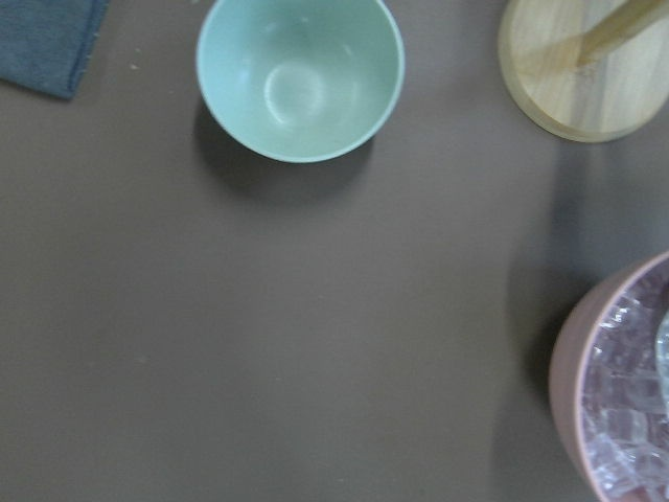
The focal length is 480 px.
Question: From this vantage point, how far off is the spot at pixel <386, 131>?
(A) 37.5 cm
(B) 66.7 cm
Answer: A

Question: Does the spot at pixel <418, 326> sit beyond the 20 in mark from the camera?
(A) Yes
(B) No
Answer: B

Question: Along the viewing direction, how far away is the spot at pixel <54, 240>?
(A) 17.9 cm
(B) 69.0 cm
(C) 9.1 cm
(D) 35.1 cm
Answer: D

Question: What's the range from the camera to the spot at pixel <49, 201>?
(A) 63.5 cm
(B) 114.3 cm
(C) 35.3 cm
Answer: C

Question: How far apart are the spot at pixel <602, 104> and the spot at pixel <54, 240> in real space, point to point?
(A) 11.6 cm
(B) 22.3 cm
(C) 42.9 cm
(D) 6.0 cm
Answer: C

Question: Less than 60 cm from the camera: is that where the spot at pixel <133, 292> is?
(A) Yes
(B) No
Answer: A

